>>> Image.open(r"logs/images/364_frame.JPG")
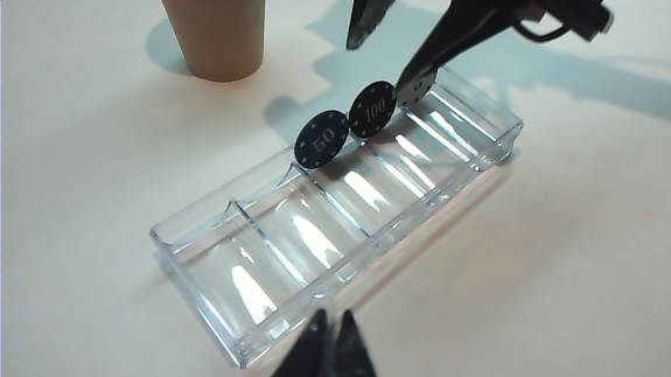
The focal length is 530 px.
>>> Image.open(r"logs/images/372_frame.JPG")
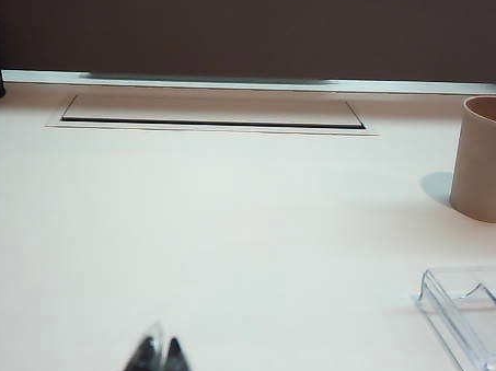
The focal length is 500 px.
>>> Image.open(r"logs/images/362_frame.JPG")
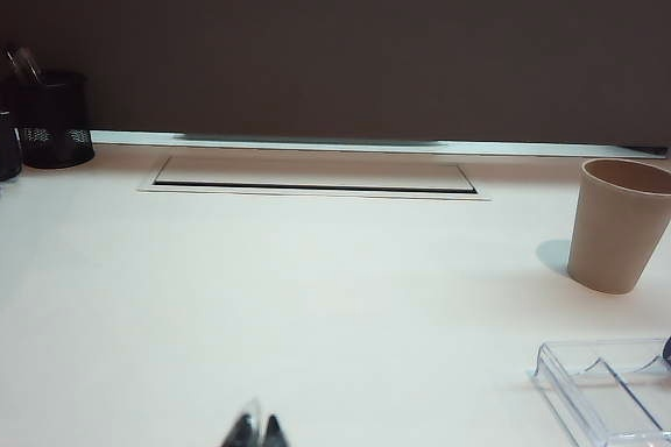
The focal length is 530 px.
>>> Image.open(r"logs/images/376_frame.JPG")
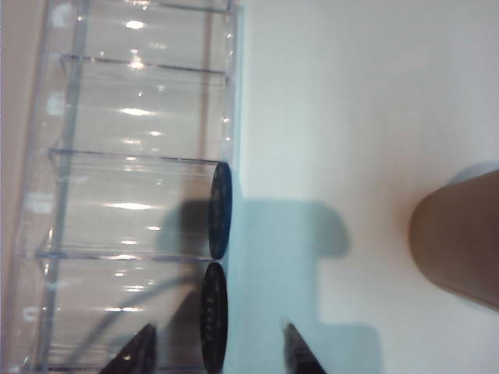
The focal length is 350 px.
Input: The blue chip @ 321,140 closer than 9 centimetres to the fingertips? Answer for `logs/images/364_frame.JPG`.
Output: No
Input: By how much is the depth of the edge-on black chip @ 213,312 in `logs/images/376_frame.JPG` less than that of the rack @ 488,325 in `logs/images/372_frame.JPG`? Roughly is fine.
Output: 19 centimetres
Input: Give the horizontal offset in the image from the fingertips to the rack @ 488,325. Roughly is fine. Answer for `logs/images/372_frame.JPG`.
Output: 19 centimetres right
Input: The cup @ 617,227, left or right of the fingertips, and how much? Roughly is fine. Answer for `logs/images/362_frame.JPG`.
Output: 24 centimetres right
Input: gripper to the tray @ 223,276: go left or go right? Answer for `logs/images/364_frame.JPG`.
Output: Left
